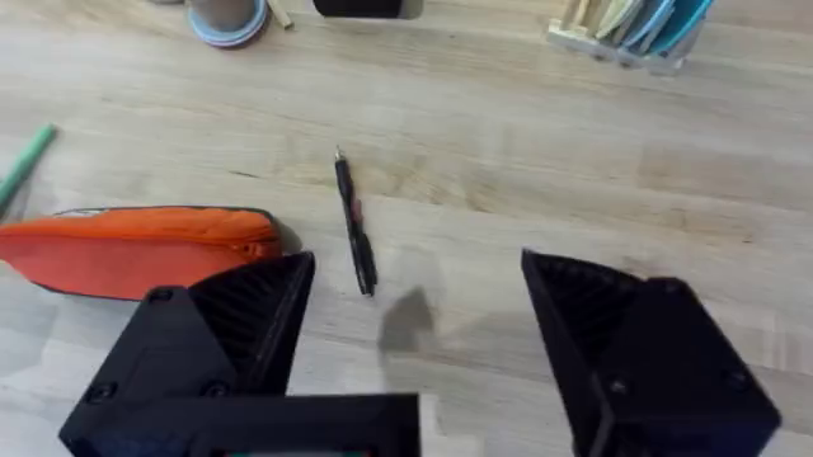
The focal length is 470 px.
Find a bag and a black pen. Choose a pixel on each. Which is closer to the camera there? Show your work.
Bag: pixel (141, 248), depth: about 35.3 cm
Black pen: pixel (357, 229), depth: about 42.0 cm
Comparison: 35.3 < 42.0
Closer: bag
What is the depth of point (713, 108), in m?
0.43
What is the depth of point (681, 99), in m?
0.44
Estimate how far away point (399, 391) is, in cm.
38.9
